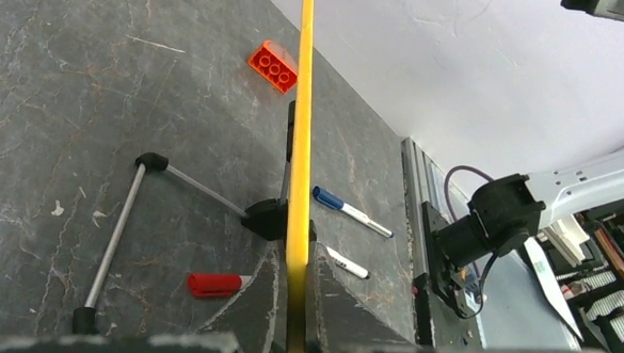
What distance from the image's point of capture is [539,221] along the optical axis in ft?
1.962

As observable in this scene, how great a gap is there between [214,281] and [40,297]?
0.110 m

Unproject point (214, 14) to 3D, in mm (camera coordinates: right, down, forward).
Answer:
(-121, -202, 582)

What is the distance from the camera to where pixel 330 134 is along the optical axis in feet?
2.086

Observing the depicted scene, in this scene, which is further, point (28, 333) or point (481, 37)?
point (481, 37)

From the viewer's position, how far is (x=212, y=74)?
494 millimetres

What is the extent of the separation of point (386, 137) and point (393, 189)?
15.4cm

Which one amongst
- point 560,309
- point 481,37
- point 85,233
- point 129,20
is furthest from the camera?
point 560,309

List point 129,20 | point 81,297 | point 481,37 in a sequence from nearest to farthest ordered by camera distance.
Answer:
point 81,297 < point 129,20 < point 481,37

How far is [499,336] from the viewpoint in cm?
68.0

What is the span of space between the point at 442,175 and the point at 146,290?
0.766 meters

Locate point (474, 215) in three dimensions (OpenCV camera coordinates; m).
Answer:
(0.228, 0.056, 0.650)

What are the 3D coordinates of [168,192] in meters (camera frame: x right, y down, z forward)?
(-0.107, 0.012, 0.342)

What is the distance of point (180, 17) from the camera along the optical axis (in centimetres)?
51.0

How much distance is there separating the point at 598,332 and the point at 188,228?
4148 millimetres

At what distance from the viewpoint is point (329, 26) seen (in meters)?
0.820

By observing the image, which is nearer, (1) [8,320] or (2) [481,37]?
(1) [8,320]

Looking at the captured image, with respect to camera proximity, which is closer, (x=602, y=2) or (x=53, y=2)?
(x=602, y=2)

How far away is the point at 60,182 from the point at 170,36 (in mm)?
239

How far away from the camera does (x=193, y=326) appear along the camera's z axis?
0.291m

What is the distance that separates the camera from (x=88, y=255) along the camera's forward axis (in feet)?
0.870

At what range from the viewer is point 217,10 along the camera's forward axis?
59.1cm

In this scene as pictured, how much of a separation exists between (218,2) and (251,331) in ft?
1.964
